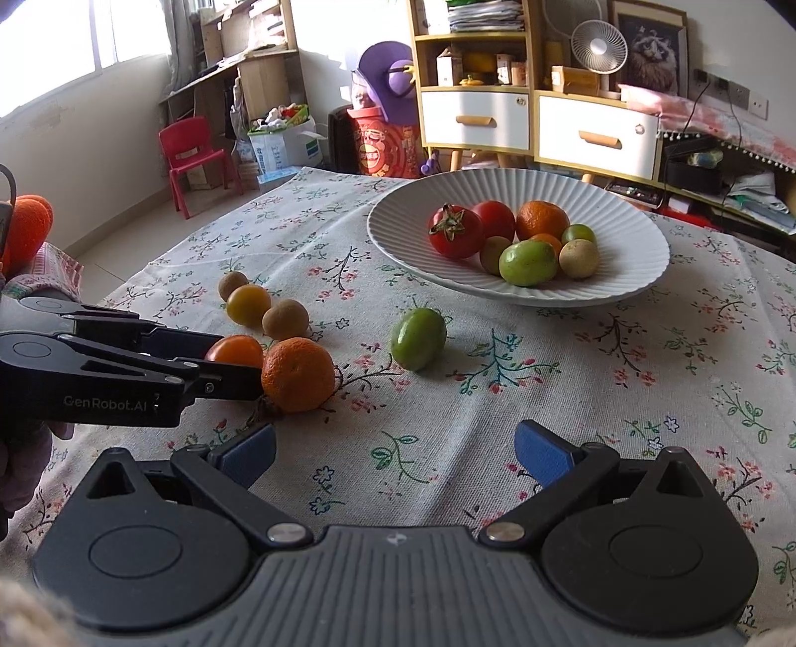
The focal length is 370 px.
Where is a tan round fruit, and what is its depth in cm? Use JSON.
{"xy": [286, 320], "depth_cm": 21.0}
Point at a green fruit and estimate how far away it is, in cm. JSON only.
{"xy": [421, 333], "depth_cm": 18.1}
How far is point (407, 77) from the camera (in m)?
1.02
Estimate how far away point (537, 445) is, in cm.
10.8
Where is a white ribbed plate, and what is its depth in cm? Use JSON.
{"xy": [634, 250], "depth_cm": 20.3}
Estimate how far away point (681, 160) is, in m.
0.69
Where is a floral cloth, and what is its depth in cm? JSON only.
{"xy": [692, 362], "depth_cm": 15.8}
